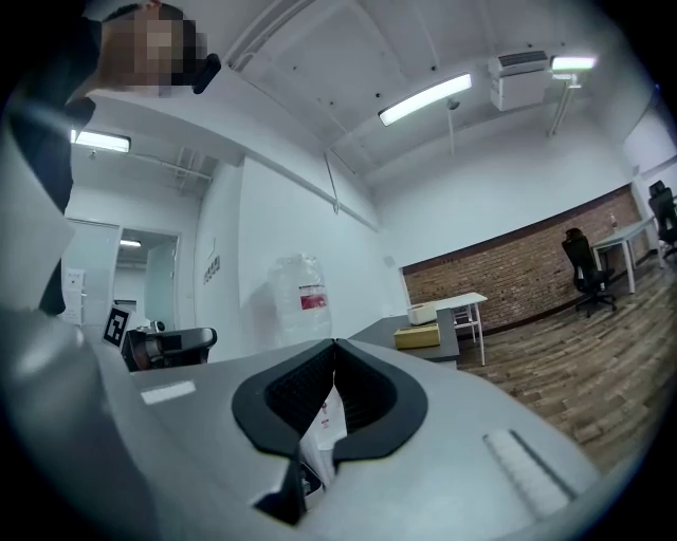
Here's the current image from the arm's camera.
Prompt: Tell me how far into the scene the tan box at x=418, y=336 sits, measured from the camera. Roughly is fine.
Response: 70 cm

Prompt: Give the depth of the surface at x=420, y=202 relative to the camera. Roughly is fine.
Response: 241 cm

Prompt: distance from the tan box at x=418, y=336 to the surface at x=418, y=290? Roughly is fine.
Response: 200 cm

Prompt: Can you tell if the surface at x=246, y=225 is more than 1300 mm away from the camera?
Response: No

